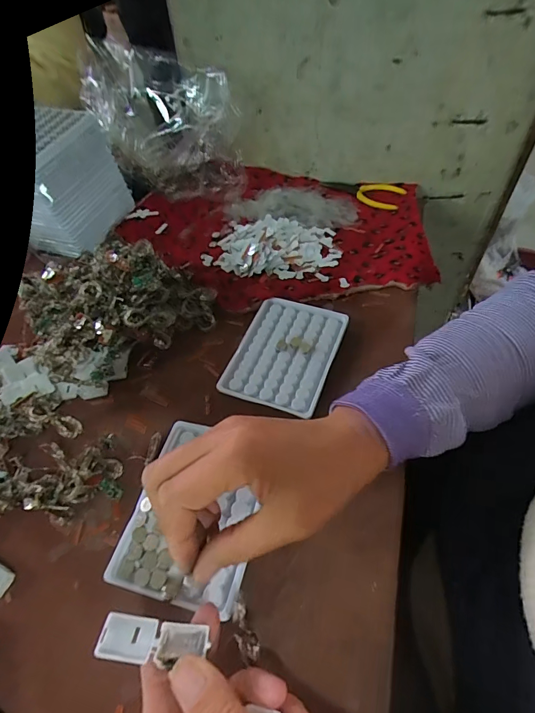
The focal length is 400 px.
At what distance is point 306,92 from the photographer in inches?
20.45

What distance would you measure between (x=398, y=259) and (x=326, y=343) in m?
0.160

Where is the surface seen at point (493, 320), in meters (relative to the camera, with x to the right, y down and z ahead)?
(0.174, -0.028, 0.307)

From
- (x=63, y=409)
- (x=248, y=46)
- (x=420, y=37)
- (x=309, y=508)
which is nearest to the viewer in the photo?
(x=309, y=508)

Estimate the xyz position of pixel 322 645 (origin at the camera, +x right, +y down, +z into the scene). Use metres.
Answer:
(0.036, 0.187, 0.259)

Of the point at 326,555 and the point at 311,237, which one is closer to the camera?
the point at 326,555

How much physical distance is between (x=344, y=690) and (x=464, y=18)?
61.5 cm

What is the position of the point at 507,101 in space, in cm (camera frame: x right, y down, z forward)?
(29.2, -31.1, 48.7)

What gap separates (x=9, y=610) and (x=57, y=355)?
0.212 m

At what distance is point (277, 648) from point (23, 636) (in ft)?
0.584

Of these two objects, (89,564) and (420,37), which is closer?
(89,564)

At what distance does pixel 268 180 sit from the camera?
24.16 inches

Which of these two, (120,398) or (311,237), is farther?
(311,237)

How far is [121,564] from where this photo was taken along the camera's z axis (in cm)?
28.8

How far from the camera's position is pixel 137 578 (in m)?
0.280

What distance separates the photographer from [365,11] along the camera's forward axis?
487mm

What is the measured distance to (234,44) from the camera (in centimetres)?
49.1

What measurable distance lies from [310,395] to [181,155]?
422 millimetres

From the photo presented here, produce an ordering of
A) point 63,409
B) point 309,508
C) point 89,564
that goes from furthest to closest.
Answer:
point 63,409 → point 89,564 → point 309,508

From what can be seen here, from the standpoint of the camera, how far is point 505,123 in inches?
19.86

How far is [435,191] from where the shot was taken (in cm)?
58.0

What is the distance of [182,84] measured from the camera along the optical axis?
0.538 meters

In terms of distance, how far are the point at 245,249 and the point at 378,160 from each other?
245 millimetres
